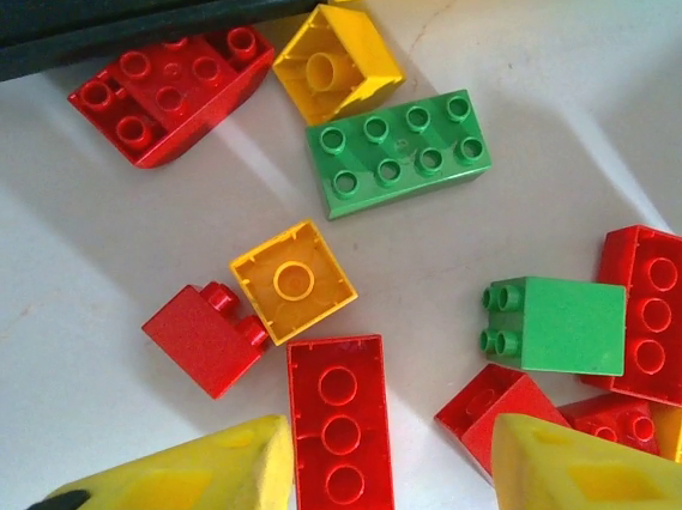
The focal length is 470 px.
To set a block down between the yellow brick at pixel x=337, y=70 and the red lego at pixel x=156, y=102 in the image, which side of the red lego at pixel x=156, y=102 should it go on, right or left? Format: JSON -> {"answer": "right"}
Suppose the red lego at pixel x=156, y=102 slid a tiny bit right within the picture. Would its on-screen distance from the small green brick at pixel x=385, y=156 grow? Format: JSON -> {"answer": "no"}
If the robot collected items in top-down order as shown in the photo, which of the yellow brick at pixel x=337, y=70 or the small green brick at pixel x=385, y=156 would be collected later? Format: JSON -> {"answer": "the small green brick"}
